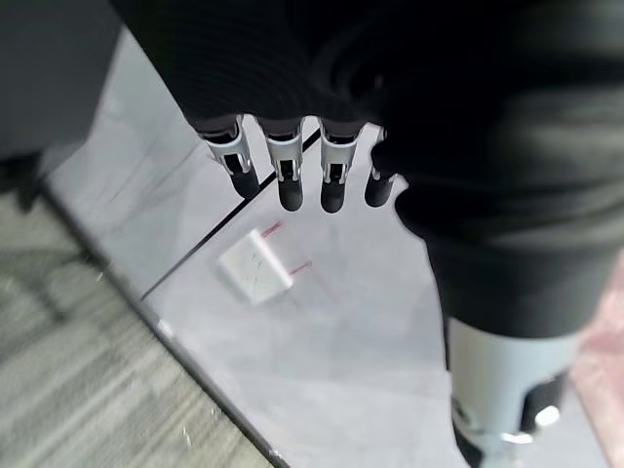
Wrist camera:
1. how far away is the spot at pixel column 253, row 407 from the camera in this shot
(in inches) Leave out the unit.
25.4
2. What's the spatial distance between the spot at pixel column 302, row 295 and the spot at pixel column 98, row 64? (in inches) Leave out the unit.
13.6
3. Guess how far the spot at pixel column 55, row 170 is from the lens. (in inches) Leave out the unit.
21.4
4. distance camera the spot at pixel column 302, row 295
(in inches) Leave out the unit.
16.2
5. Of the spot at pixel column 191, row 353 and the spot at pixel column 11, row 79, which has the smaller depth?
spot at pixel column 11, row 79
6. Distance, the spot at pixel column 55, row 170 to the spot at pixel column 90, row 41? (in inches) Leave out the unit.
14.3
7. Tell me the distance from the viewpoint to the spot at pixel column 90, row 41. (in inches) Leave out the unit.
11.3
